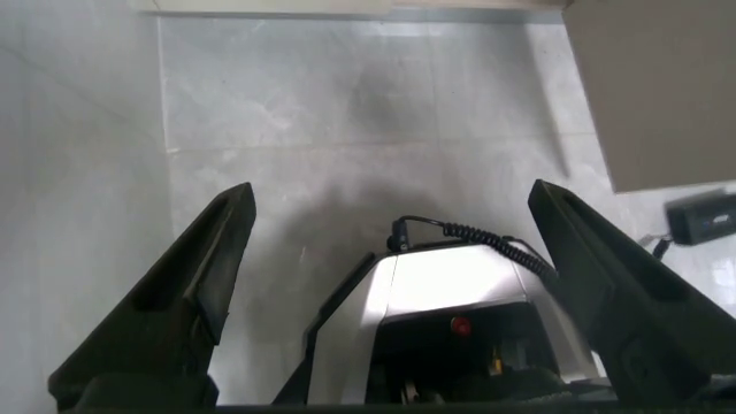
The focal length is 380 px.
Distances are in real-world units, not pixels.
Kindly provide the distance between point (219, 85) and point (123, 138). Approx. 242 mm
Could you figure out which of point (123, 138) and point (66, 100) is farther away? Point (123, 138)
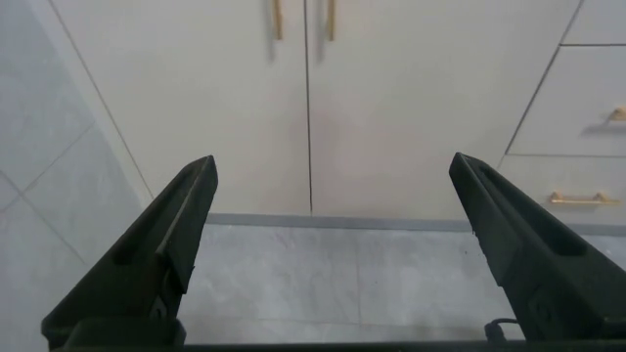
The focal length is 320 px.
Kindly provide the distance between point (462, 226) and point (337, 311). Approx. 409 mm
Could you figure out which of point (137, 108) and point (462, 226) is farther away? Point (462, 226)
